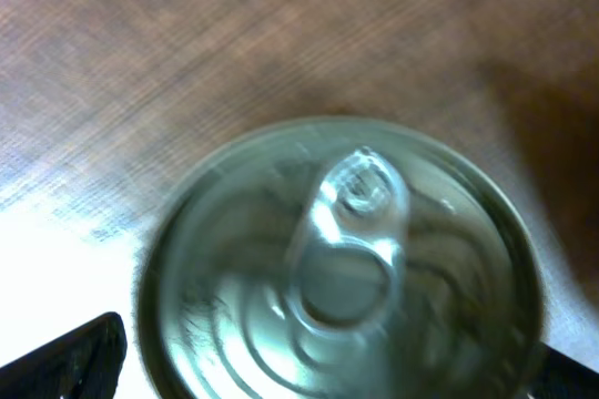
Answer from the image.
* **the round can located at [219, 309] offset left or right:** Left by 1.7 cm.
